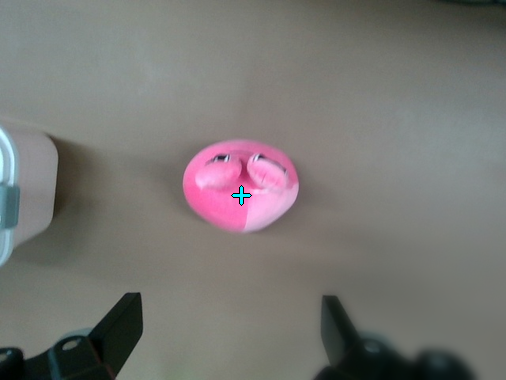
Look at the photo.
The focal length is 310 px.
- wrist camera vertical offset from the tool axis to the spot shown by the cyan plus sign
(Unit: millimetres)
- Up 25 millimetres
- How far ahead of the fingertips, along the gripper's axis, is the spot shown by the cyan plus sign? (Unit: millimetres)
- 257 millimetres
